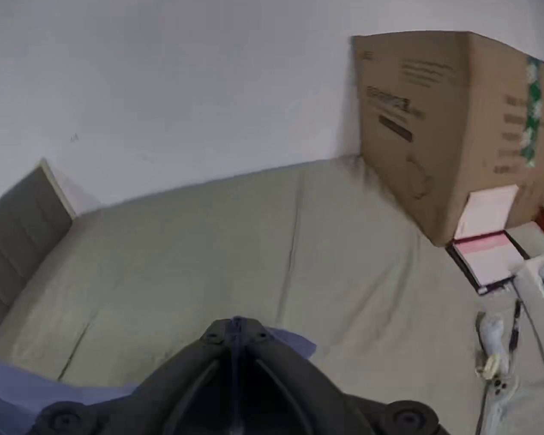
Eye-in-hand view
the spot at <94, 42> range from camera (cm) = 62.6
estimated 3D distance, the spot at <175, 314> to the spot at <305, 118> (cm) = 84.7
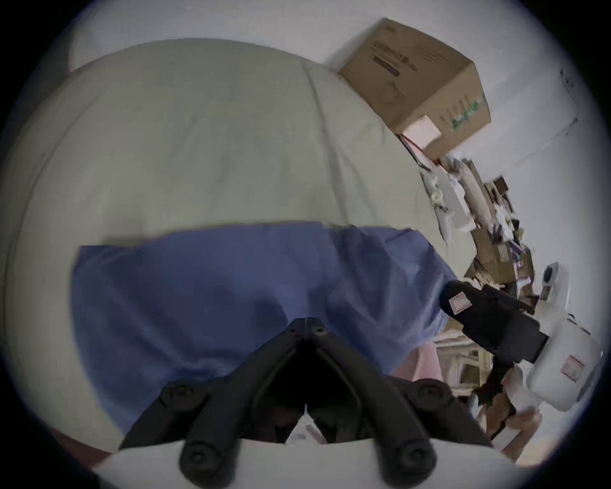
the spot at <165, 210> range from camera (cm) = 13.1
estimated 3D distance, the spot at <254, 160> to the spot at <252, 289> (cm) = 15.1
